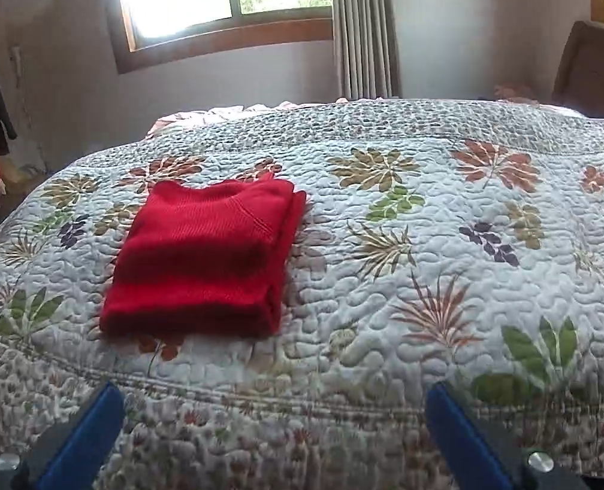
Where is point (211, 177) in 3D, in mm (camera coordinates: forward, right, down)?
(600, -149, -115)

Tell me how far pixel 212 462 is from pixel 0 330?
328 millimetres

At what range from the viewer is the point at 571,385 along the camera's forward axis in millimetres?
241

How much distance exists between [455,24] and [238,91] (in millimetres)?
1362

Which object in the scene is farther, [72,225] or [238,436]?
[72,225]

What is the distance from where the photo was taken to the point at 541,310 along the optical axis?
29.6cm

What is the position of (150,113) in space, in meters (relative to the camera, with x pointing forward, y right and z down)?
(2.223, -0.994, -0.913)

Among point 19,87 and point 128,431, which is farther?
point 19,87

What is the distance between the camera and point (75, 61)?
6.451 feet

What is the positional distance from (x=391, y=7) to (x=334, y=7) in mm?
303

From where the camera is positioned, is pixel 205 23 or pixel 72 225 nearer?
pixel 72 225

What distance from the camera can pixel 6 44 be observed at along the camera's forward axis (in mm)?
1671

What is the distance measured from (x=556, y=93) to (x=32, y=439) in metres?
2.114

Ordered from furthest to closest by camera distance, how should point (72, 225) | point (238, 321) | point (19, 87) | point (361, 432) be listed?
1. point (19, 87)
2. point (72, 225)
3. point (238, 321)
4. point (361, 432)

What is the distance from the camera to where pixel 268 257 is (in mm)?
374

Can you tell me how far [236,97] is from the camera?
2.138m

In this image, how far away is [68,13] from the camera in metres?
1.736

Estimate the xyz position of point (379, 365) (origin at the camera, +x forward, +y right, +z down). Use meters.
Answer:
(0.288, 0.065, 0.098)

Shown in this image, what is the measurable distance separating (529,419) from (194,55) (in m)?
2.362

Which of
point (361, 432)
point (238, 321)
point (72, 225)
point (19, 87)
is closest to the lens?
point (361, 432)

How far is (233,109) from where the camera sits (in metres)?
1.604

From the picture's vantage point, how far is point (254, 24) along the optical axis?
1.887m

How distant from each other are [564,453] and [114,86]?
2721 millimetres
